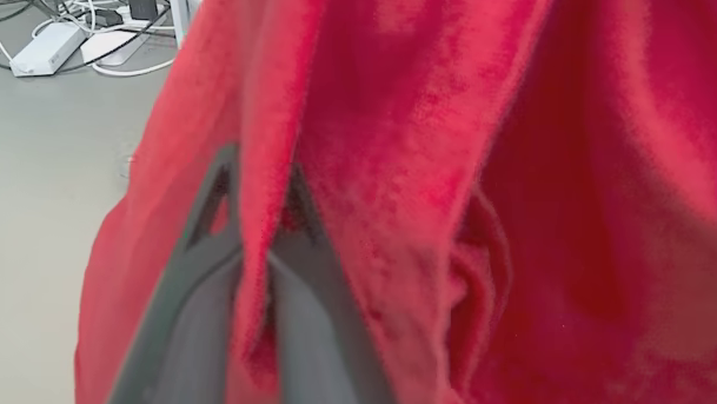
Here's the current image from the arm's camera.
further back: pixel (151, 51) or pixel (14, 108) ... pixel (151, 51)
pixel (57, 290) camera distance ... 67 centimetres
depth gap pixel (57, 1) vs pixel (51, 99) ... 26 centimetres
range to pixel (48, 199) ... 79 centimetres
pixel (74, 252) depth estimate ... 71 centimetres
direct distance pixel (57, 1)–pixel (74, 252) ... 83 centimetres
